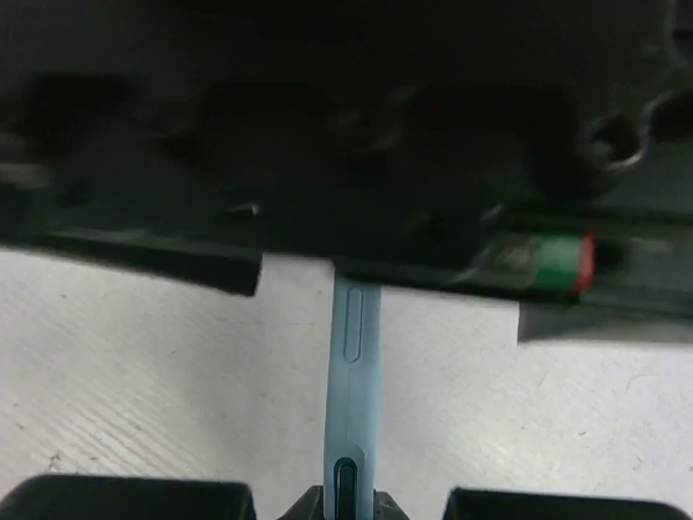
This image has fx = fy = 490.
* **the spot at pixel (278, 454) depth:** 23.0 cm
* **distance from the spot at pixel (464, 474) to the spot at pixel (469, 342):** 7.0 cm
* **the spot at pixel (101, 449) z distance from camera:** 21.2 cm
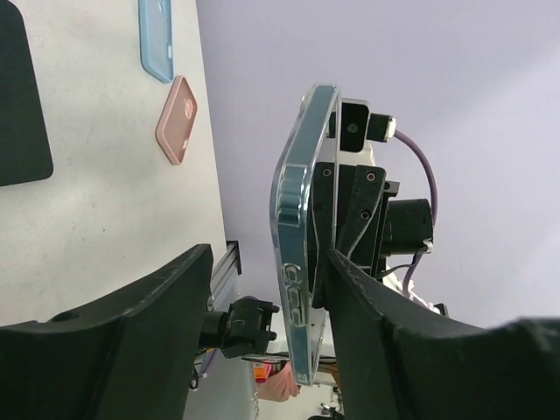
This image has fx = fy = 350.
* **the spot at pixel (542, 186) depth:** 73.1 cm
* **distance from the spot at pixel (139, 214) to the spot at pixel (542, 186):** 80.5 cm
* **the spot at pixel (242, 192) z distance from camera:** 82.3 cm
